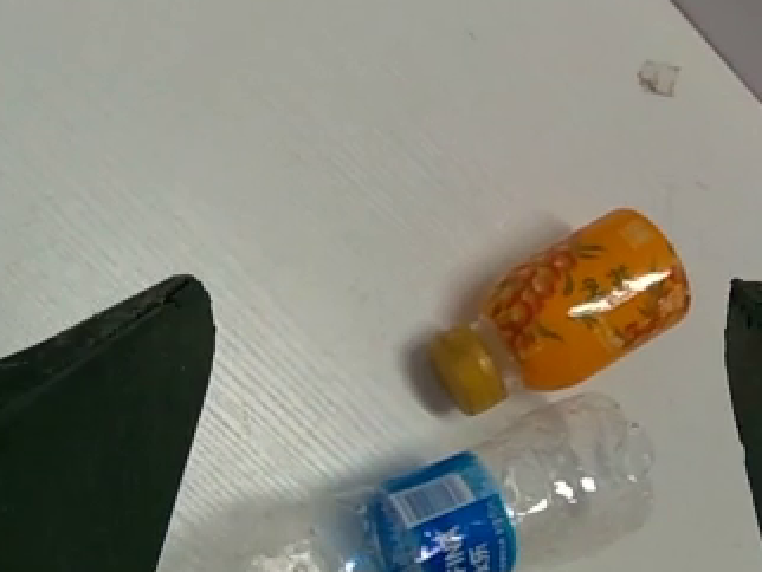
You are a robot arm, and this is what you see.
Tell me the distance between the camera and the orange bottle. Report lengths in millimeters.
About 414 mm from the camera.

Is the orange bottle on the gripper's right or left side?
From what I can see, right.

